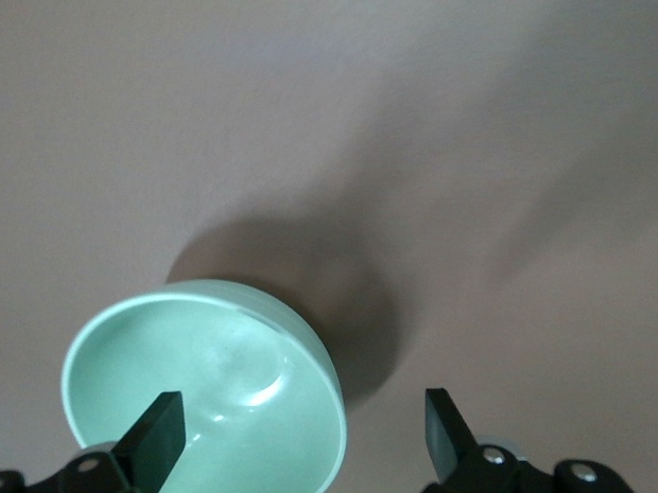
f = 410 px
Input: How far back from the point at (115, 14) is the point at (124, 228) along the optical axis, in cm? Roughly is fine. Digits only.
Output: 3
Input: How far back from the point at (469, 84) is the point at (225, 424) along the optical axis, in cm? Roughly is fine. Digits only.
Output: 4
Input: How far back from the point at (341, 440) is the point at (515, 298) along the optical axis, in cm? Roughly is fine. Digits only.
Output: 4
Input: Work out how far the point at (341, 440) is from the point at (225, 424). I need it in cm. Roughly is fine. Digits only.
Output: 8
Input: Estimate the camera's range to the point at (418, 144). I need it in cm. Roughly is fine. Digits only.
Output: 19
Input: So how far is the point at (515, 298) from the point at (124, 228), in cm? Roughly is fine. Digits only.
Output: 21
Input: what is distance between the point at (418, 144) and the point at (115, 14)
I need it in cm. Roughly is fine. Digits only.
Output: 15
